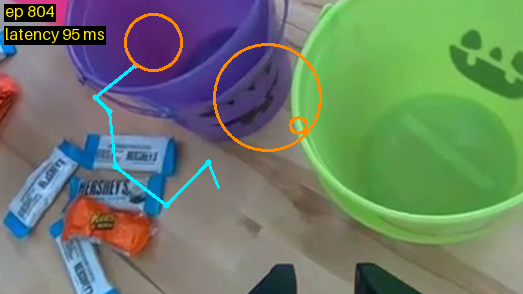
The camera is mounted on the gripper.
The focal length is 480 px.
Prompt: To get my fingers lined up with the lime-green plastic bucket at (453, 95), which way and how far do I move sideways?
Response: right by 106 mm

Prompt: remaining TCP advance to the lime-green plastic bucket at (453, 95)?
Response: approx. 250 mm

